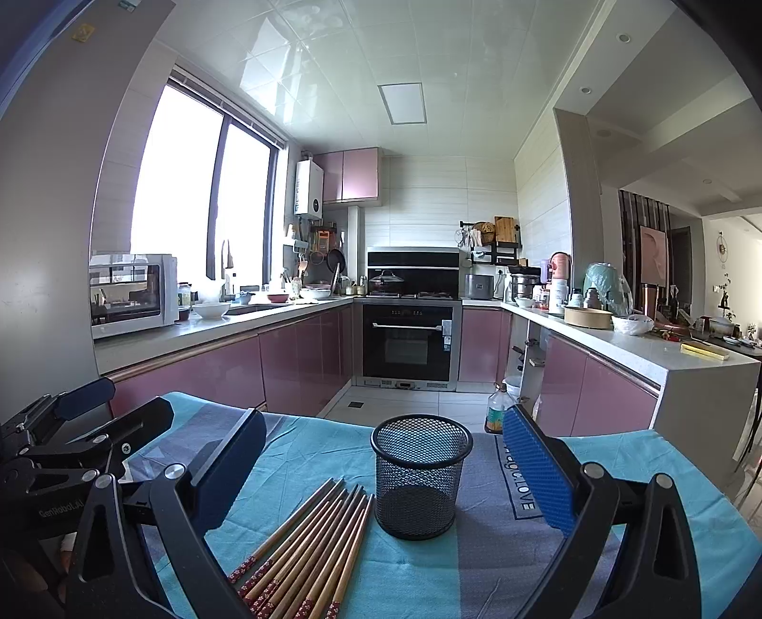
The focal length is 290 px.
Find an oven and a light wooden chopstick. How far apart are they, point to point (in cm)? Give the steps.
Oven: pixel (408, 346), depth ~ 248.9 cm
Light wooden chopstick: pixel (329, 484), depth ~ 29.1 cm
Offset in the image plane ~ 26.9 cm
Depth offset = 248.9 - 29.1 = 219.8 cm
Distance = sqrt(offset in the image plane**2 + depth offset**2) = sqrt(26.9**2 + 219.8**2) = 221.4 cm
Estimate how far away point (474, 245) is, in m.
2.686
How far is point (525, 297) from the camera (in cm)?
191.8
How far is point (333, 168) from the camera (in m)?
2.643
